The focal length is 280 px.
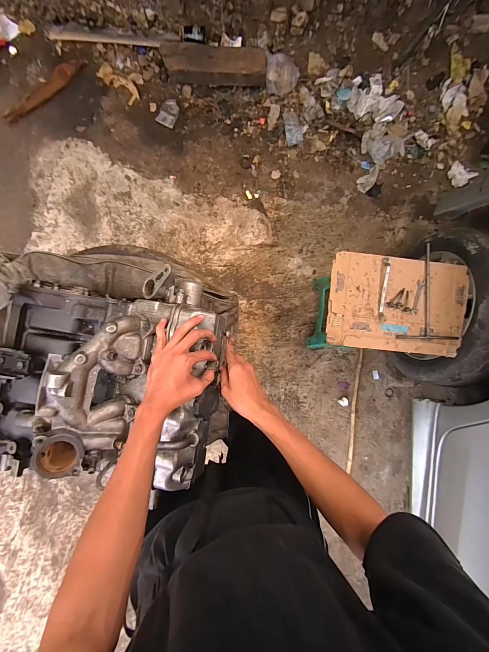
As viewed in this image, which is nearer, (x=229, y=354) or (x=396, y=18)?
(x=229, y=354)

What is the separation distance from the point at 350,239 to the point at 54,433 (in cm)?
130.5

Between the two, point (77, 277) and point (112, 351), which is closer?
point (112, 351)

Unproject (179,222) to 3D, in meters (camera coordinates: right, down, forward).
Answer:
(-0.291, -0.463, 1.263)

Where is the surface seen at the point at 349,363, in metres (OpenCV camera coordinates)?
(0.487, 0.174, 1.326)

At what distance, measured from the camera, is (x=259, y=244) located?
1302 mm

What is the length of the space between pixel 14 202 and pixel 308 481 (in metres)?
1.511

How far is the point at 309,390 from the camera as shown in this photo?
1.318m

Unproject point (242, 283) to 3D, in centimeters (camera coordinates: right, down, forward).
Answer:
(-0.9, -19.7, 130.9)

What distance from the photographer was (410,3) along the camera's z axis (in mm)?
1058

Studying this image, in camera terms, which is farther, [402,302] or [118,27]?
[118,27]

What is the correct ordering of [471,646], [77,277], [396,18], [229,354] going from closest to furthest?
[471,646], [229,354], [77,277], [396,18]

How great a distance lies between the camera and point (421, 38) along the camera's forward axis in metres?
1.045

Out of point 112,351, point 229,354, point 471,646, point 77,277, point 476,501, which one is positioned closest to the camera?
point 471,646

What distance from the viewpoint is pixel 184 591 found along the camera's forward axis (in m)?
0.293

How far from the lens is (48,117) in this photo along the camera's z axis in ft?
3.885

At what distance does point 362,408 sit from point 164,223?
123.4 cm

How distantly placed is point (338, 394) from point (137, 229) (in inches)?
46.21

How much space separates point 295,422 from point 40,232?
1.395 m

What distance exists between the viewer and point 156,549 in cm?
41.5

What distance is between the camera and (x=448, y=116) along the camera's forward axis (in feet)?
4.049

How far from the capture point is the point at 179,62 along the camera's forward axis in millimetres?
1157

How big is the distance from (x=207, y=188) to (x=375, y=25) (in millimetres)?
894
